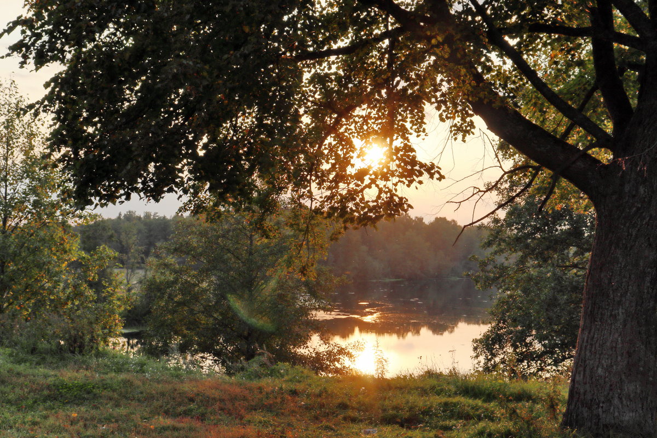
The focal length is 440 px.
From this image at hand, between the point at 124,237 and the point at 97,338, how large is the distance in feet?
182

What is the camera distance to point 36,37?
5363mm

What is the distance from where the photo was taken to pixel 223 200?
19.3 ft

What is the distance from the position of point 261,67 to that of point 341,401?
5.48 metres

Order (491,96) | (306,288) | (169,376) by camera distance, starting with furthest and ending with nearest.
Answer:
(306,288), (169,376), (491,96)

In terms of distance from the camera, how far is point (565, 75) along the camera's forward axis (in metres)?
9.54

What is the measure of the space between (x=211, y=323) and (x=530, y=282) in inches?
592

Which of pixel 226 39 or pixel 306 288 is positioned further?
pixel 306 288

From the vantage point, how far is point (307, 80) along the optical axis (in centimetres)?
773

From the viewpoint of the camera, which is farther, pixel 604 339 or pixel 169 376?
pixel 169 376

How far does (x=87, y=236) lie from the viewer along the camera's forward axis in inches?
1918

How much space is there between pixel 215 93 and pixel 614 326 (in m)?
5.61

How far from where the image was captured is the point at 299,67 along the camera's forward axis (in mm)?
6352

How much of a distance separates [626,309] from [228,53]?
5.76 meters

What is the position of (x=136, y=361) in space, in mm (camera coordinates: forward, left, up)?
(11930, 5163, -3822)

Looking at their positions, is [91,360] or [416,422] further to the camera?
[91,360]

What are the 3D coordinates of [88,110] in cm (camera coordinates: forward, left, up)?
(549, 297, 134)

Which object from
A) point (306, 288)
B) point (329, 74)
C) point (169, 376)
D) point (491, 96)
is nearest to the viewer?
point (491, 96)

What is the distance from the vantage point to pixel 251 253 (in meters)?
23.5

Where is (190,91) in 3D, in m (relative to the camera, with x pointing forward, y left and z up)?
(4.98, 1.55, 1.43)

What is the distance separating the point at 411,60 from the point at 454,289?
62955mm

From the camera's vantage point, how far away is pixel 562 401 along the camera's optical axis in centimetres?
738

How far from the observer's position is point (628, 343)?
5457 mm
